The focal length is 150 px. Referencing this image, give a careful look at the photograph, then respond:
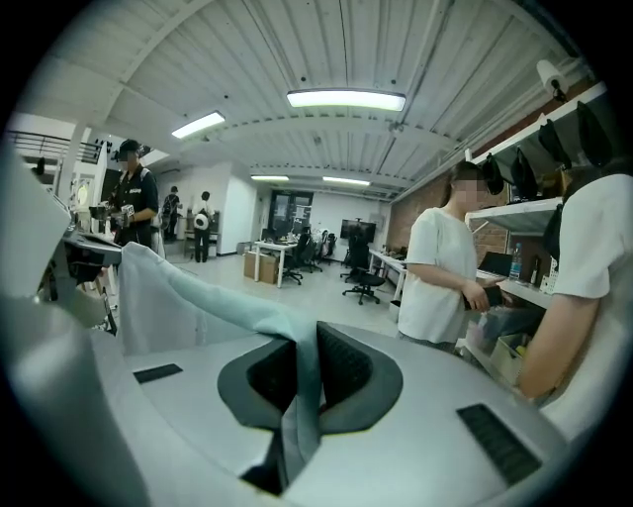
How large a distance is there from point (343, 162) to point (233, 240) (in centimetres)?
379.6

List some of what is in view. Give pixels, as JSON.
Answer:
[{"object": "cloth", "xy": [187, 303]}]

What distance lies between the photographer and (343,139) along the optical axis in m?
2.367

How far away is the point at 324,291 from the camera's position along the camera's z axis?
2.714 m

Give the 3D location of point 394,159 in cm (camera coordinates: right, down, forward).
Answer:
(165.0, -188.2, 267.2)

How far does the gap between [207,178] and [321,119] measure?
12.427 ft

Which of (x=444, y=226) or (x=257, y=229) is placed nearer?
(x=444, y=226)

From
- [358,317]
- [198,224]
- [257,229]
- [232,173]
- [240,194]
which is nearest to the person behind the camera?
[358,317]

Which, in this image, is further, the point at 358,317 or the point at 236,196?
the point at 236,196

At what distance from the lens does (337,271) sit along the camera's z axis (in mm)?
4302

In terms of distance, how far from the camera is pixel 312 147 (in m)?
2.805

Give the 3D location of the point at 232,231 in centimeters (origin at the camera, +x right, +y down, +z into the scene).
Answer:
(-250.4, -53.1, 413.4)

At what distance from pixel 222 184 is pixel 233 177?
0.392m

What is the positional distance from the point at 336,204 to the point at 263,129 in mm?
3041

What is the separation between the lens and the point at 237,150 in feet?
9.971

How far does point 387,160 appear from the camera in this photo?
109.43 inches

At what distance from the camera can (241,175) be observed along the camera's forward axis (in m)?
4.013

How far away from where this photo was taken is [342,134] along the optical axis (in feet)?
7.292
